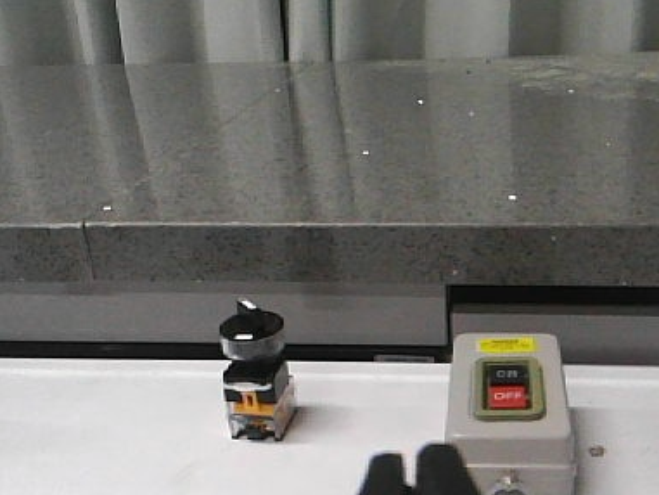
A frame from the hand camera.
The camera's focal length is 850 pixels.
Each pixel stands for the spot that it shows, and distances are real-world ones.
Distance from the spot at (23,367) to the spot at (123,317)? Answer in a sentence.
Measured in 3D, the distance from the spot at (123,317) to the spot at (23,367) is 7.0 cm.

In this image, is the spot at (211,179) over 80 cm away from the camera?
no

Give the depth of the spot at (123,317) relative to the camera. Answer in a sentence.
Looking through the camera, the spot at (123,317) is about 57.2 cm away.

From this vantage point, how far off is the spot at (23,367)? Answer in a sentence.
In camera coordinates, the spot at (23,367) has a depth of 57.1 cm.

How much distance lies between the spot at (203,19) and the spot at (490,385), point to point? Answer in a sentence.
Measured in 3D, the distance from the spot at (203,19) to the spot at (490,385) is 82.8 cm.

